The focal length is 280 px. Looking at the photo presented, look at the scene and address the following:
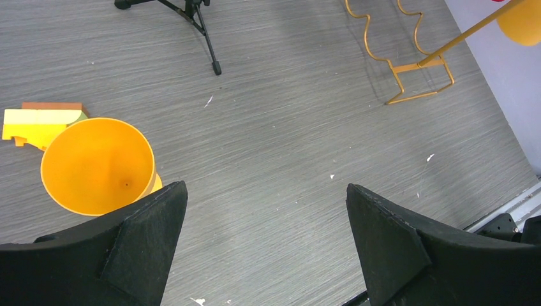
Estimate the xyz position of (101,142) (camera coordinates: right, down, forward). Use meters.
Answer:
(-0.168, -0.011, 0.273)

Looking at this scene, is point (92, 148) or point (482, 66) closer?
point (92, 148)

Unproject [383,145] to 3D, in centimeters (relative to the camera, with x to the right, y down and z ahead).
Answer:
(21.6, -1.7, 52.6)

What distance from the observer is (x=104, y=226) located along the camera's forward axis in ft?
0.28

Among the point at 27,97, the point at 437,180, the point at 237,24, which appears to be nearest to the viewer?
the point at 27,97

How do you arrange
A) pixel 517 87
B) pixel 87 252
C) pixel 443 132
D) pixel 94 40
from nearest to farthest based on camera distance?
1. pixel 87 252
2. pixel 94 40
3. pixel 443 132
4. pixel 517 87

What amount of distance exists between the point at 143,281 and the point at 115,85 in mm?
387

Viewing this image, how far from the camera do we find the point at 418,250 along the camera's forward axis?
77mm

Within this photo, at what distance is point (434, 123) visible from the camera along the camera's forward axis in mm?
583

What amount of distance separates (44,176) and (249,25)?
1.338 feet

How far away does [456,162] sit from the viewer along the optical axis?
1.882 feet

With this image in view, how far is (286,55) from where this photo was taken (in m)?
0.51

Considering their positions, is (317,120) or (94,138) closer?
(94,138)

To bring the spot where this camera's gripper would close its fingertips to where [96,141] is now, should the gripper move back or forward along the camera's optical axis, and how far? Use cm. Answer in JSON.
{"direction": "forward", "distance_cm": 11.8}

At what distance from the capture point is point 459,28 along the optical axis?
2.293ft

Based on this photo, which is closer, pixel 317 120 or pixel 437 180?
pixel 317 120

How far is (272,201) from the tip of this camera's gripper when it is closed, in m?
0.29

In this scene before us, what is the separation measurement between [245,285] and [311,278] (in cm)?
10.2

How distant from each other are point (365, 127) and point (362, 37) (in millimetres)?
206

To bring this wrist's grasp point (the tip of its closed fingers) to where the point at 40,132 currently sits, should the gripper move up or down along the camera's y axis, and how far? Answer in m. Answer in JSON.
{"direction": "up", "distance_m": 0.045}

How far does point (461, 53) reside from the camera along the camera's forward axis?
0.67m

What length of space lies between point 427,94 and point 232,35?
43.1 centimetres

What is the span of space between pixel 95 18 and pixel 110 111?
157 millimetres

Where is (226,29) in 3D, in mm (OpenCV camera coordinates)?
(-78, -220, 487)

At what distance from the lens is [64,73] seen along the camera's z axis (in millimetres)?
389

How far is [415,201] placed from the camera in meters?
0.52

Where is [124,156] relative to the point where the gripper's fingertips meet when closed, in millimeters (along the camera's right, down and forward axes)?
(-159, -15, 154)
